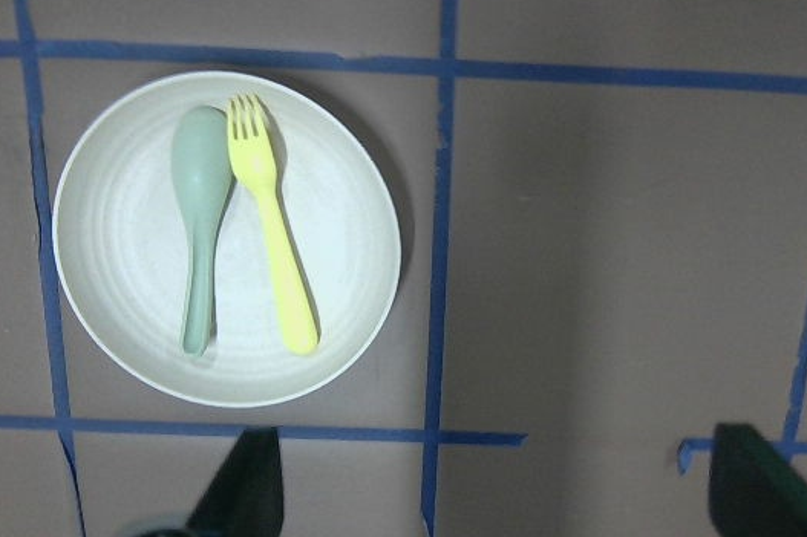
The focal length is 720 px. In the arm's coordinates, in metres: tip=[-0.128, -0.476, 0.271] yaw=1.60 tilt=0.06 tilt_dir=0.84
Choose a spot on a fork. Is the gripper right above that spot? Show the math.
Fork: at (251, 152)
Spot straight below the gripper: (452, 217)
Offset right in the image ≈ -0.114 m
Offset up in the image ≈ 0.043 m
Image right, in the arm's axes = (cos(yaw), sin(yaw)) = (cos(1.60), sin(1.60)) = (-0.029, 1.000)
Image up, in the arm's axes = (-sin(yaw), cos(yaw)) = (-1.000, -0.029)
Move = offset right * image right + offset up * image up = -0.114 * (-0.029, 1.000) + 0.043 * (-1.000, -0.029) = (-0.040, -0.115) m
New position = tip + move = (-0.128, -0.476) + (-0.040, -0.115) = (-0.168, -0.591) m
Distance to move = sqrt((-0.040)^2 + (-0.115)^2) = 0.122 m
Lined up (within 0.02 m)? 0.122 >= 0.02, so no
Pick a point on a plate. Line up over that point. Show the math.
Plate: at (118, 233)
Spot straight below the gripper: (452, 217)
Offset right in the image ≈ -0.203 m
Offset up in the image ≈ -0.005 m
Image right, in the arm's axes = (cos(yaw), sin(yaw)) = (cos(1.60), sin(1.60)) = (-0.029, 1.000)
Image up, in the arm's axes = (-sin(yaw), cos(yaw)) = (-1.000, -0.029)
Move = offset right * image right + offset up * image up = -0.203 * (-0.029, 1.000) + (-0.005) * (-1.000, -0.029) = (0.011, -0.203) m
New position = tip + move = (-0.128, -0.476) + (0.011, -0.203) = (-0.117, -0.679) m
Distance to move = sqrt(0.011^2 + (-0.203)^2) = 0.203 m
Lined up before the move (within 0.02 m)? 0.203 >= 0.02, so no
